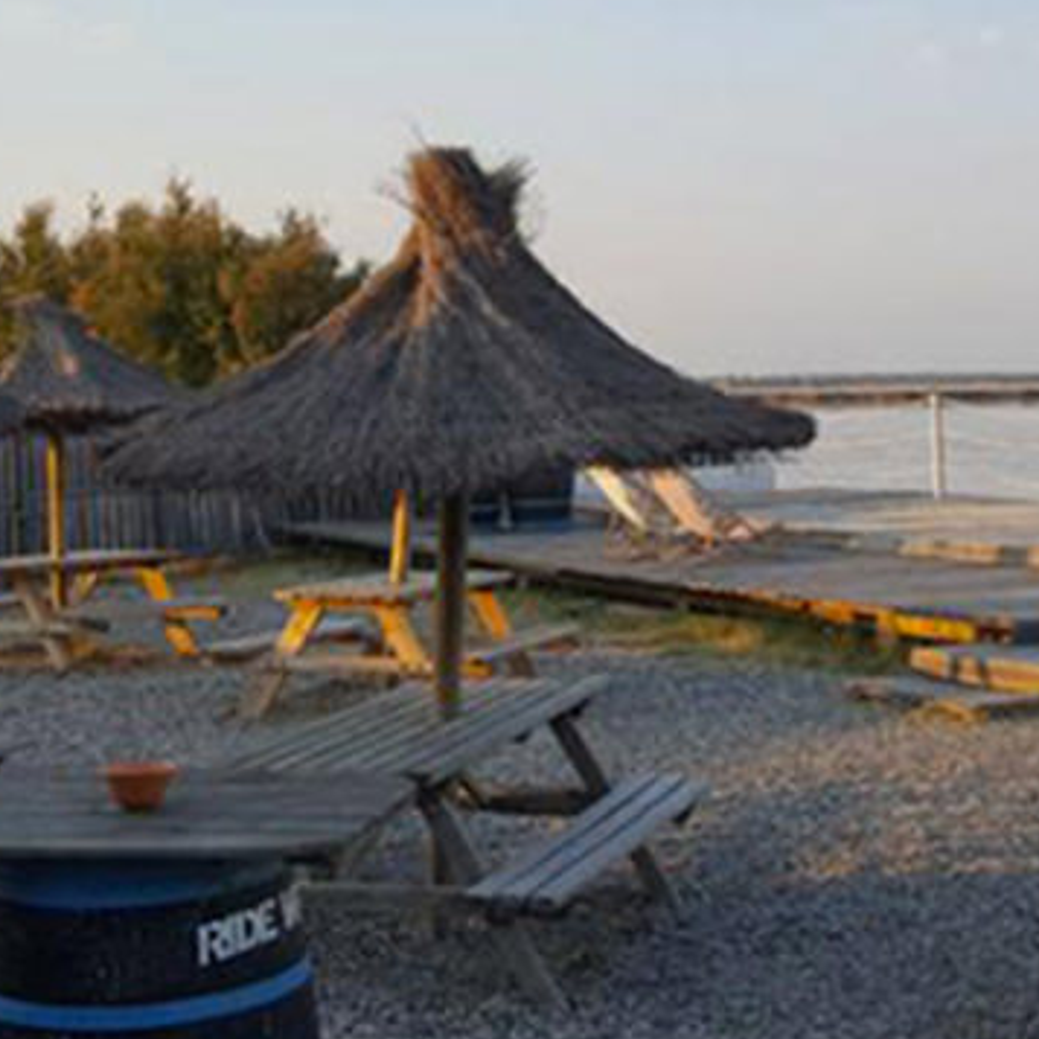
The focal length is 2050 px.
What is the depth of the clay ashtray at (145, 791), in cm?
341.8
